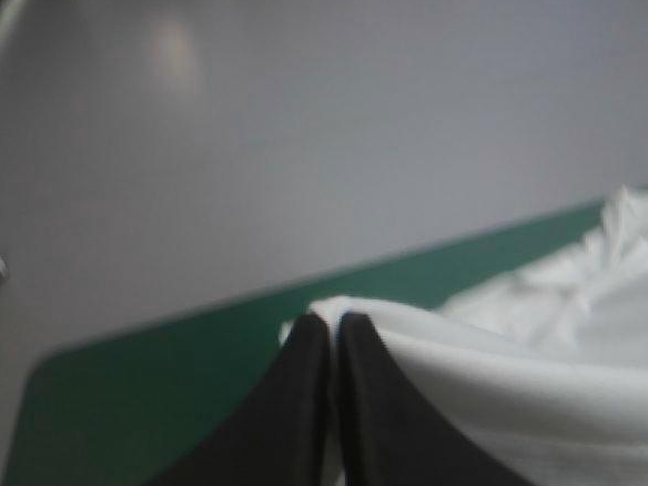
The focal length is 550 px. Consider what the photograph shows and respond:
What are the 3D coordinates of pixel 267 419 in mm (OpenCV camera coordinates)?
(-8, 25, 79)

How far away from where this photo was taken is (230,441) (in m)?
0.074

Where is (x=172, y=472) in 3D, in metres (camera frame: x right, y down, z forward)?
(-0.018, 0.027, 0.067)

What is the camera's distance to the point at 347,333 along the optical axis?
4.20 inches

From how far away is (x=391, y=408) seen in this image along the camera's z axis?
8.1 centimetres

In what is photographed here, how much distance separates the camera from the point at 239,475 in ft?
0.212

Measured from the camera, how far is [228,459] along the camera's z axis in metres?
0.068

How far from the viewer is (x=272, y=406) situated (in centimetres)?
8.2

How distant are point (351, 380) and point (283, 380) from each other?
0.037 feet

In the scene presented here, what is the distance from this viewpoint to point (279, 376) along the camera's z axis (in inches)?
3.60

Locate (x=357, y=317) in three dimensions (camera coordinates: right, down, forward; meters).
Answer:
(0.007, 0.015, 0.112)

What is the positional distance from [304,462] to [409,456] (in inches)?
0.50

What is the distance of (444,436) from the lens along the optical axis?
0.245ft

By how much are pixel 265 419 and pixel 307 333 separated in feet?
0.095

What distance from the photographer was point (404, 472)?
0.065 meters
